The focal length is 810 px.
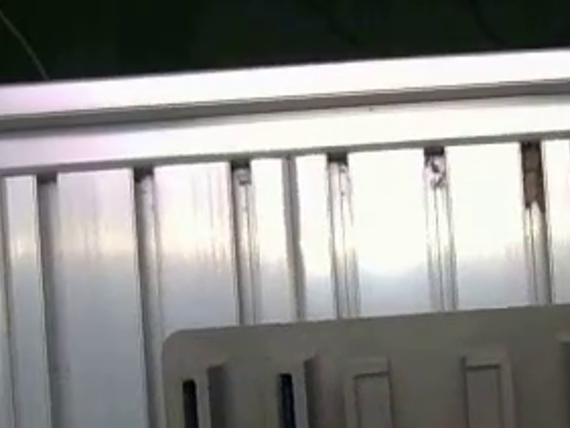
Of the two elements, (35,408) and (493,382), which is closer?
(493,382)

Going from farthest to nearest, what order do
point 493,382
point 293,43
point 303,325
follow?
1. point 293,43
2. point 303,325
3. point 493,382

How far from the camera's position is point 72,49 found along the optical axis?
1.261 metres

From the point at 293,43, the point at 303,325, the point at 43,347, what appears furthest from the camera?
the point at 293,43

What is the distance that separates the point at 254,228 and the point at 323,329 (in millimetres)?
52

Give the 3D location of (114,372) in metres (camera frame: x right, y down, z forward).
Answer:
(-0.069, 0.065, 0.336)

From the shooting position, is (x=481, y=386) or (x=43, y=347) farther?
(x=43, y=347)

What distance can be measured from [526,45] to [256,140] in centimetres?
93.4

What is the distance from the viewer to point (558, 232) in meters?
0.320

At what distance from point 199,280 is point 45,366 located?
0.236ft

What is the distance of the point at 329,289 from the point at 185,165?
0.255ft

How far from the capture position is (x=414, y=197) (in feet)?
1.082

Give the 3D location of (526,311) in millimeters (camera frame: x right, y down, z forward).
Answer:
(96, 38, 309)

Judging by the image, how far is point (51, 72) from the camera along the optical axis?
49.67 inches

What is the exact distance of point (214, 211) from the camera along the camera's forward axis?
340mm

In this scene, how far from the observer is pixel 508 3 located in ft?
3.882

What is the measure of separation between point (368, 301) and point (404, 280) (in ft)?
0.056

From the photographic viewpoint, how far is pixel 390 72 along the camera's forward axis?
1.105 ft

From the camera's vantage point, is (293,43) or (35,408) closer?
(35,408)

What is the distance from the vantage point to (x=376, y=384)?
305 millimetres

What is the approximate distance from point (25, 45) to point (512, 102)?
1.063m

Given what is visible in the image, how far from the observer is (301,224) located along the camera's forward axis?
0.335m

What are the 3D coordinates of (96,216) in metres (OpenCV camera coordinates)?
(-0.076, 0.002, 0.346)
